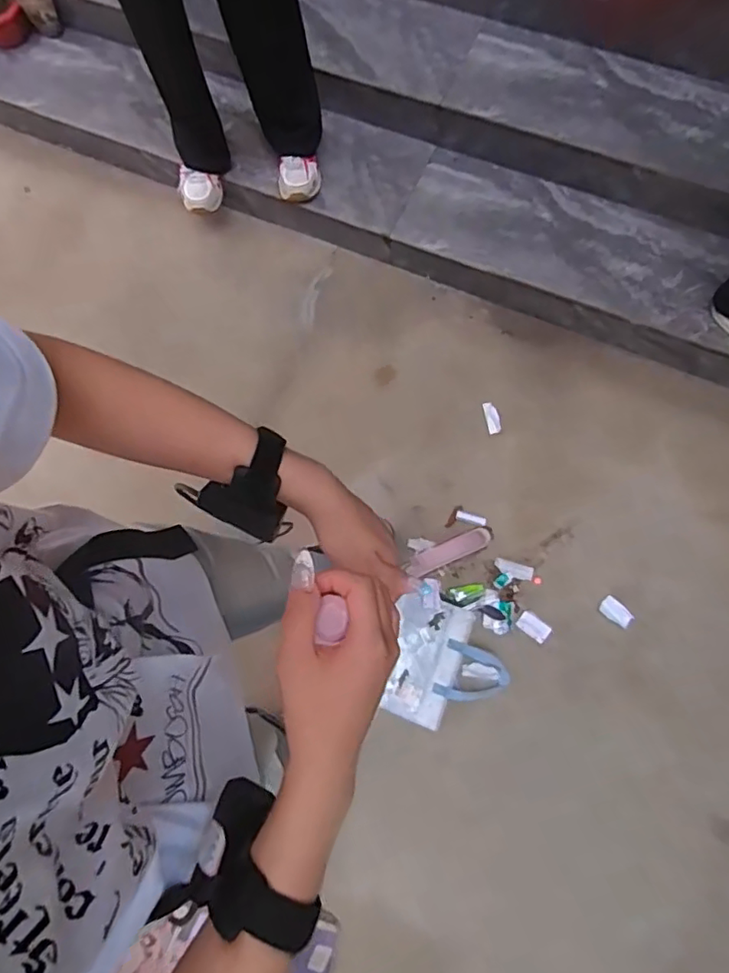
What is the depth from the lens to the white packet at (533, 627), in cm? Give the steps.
Opposite edges: (519, 616), (548, 638)
True span parallel to the image plane ≈ 7.7 cm
Span in pixels = sqrt((548 - 519)^2 + (638 - 616)^2) = 36 px
Focal length ≈ 600 px
Depth = focal length * true span / span in pixels = 600 * 7.7 / 36 = 128.3 cm
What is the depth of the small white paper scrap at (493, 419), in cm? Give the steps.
Opposite edges: (488, 402), (496, 435)
True span parallel to the image plane ≈ 8.0 cm
Span in pixels = sqrt((496 - 488)^2 + (435 - 402)^2) = 34 px
Depth = focal length * true span / span in pixels = 600 * 8.0 / 34 = 141.2 cm
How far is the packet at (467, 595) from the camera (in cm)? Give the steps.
Opposite edges: (450, 599), (486, 591)
True span parallel to the image plane ≈ 7.9 cm
Span in pixels = sqrt((486 - 450)^2 + (599 - 591)^2) = 37 px
Depth = focal length * true span / span in pixels = 600 * 7.9 / 37 = 128.1 cm
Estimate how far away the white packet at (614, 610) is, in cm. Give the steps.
Opposite edges: (601, 600), (630, 624)
True span parallel to the image plane ≈ 8.0 cm
Span in pixels = sqrt((630 - 601)^2 + (624 - 600)^2) = 38 px
Depth = focal length * true span / span in pixels = 600 * 8.0 / 38 = 126.3 cm
